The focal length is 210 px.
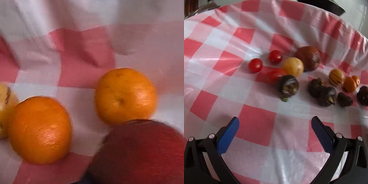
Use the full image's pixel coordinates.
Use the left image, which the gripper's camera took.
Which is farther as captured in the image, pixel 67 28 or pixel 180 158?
pixel 67 28

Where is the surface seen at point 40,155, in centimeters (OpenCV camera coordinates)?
(-3.2, 3.5, 11.8)

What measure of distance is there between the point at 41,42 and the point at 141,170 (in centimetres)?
13.4

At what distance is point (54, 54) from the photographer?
0.181 m

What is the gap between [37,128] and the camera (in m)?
0.118

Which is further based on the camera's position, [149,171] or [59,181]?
[59,181]

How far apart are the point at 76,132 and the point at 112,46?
2.61 inches

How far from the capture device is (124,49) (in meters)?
0.145

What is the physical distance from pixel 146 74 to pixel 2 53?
5.83 inches

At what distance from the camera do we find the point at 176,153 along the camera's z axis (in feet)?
0.252

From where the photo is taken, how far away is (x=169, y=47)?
12.4cm

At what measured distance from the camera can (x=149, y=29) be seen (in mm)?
124

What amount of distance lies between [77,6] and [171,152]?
107 millimetres

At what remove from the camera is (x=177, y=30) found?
11.5 centimetres

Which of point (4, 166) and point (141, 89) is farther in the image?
point (4, 166)

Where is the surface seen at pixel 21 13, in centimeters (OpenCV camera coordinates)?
(-5.7, -5.8, 15.1)

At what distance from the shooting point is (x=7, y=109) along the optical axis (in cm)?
14.9

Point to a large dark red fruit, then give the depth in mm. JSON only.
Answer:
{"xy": [157, 180], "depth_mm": 70}
